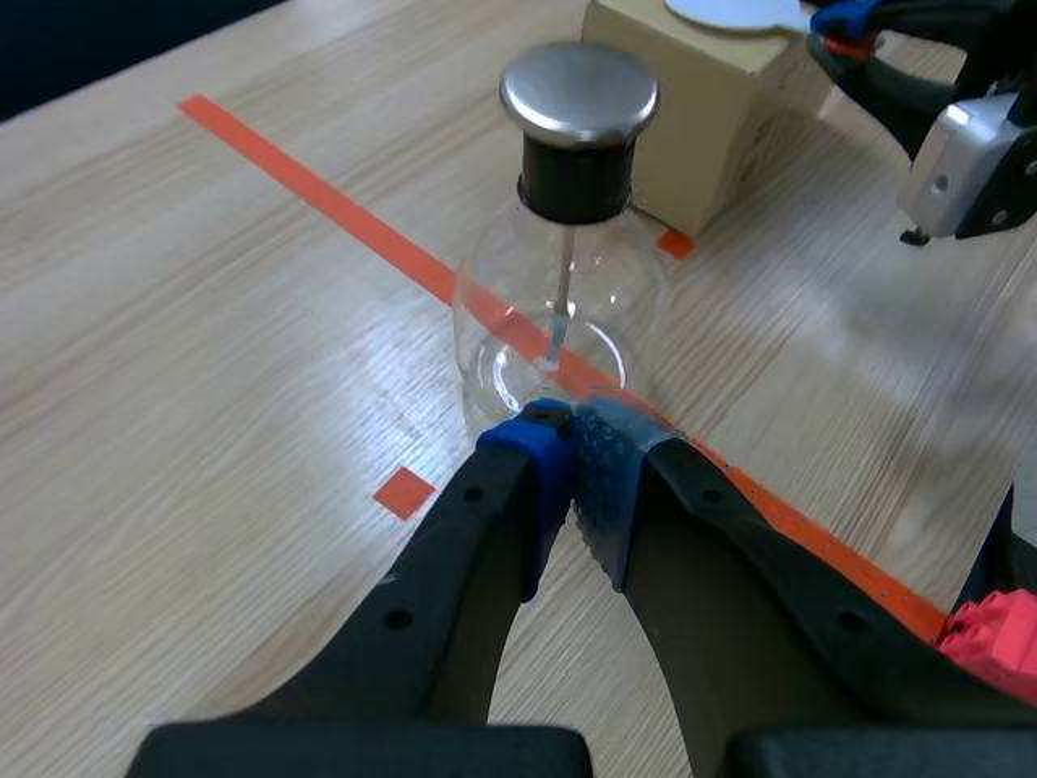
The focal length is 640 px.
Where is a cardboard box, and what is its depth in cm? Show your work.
Location: (736, 93)
Edge pixels: (666, 223), (712, 30)
Size in the image = √((712 − 666)² + (223 − 30)²) = 198 px
True size ≈ 10.3 cm
Distance = focal length × true size ÷ size in the image = 640 × 10.3 ÷ 198 = 33.3 cm
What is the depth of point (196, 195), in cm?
38.4
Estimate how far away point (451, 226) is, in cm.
37.8
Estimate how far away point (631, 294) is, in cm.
25.1
